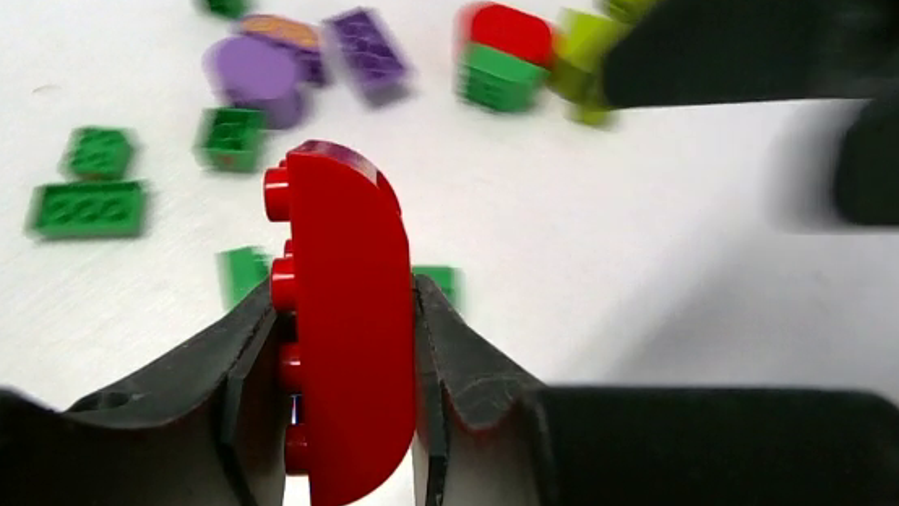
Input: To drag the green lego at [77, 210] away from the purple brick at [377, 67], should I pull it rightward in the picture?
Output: no
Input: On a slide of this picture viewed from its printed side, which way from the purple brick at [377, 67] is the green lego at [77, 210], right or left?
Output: left
